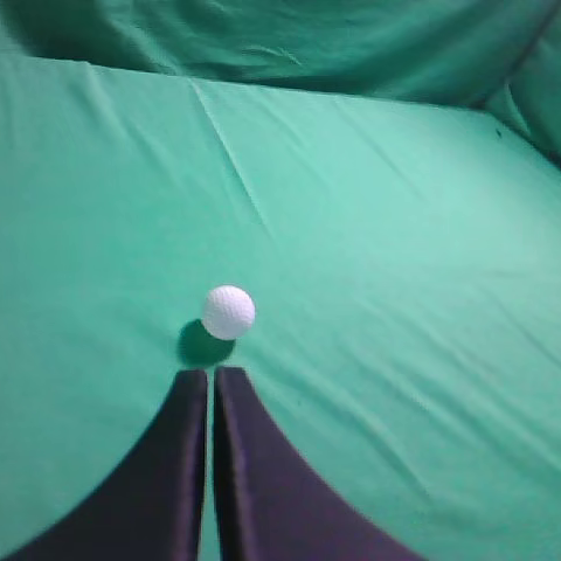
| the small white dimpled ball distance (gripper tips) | 28.0 cm |
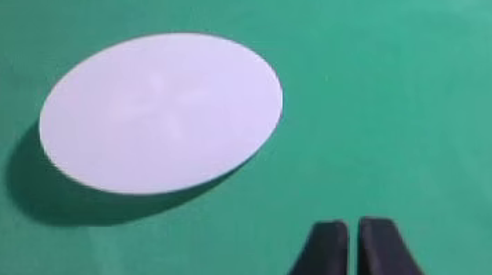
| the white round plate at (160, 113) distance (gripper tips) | 23.7 cm |
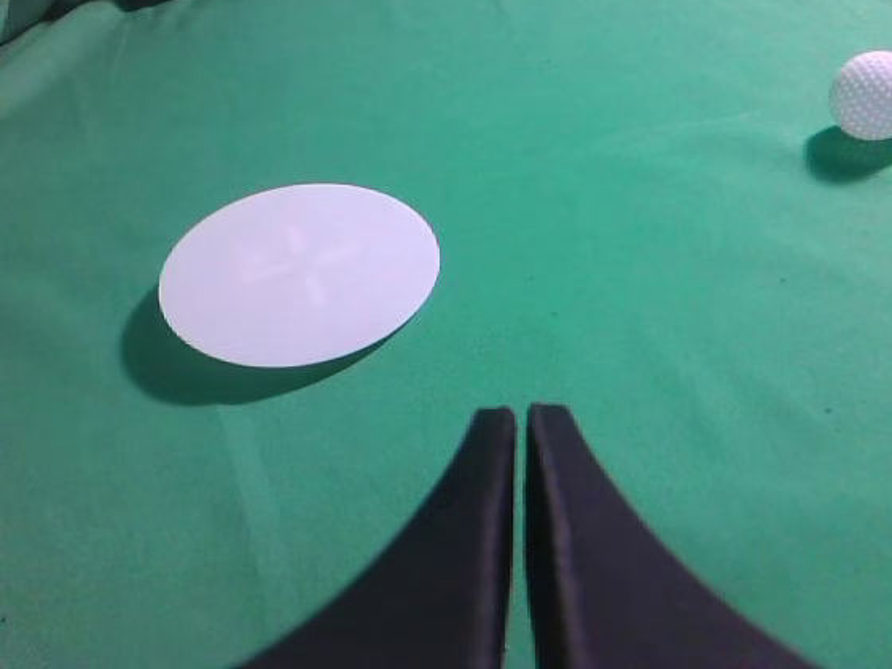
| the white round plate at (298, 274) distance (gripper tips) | 23.8 cm |
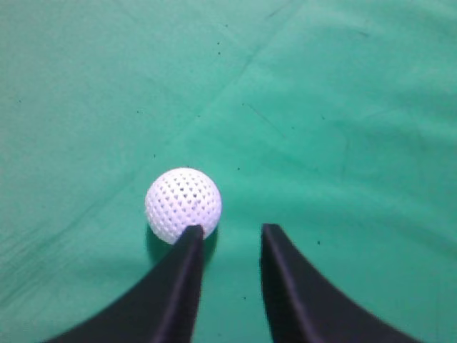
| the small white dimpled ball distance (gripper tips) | 5.4 cm |
